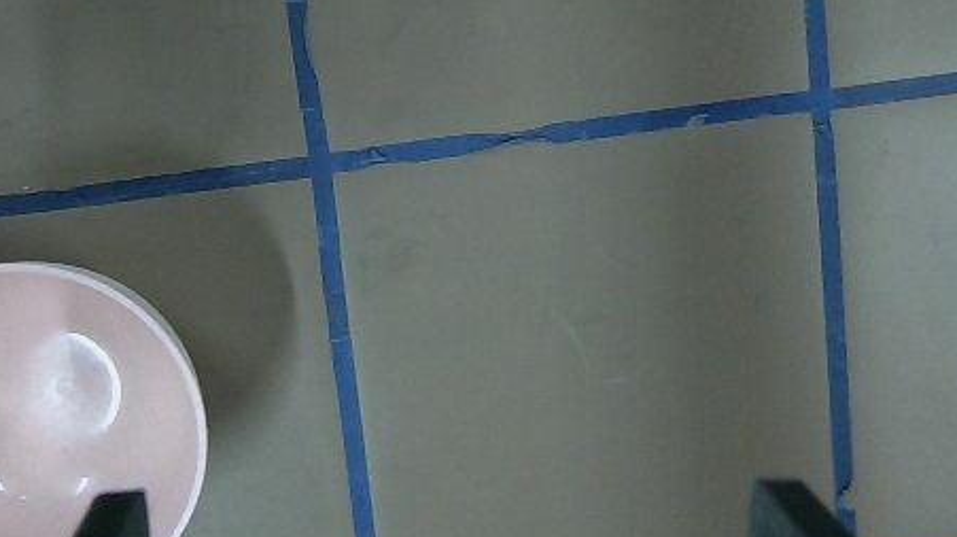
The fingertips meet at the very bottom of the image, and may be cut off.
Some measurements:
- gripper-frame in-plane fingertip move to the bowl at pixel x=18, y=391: left: 18 centimetres and down: 8 centimetres
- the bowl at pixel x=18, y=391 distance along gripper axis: 29 centimetres
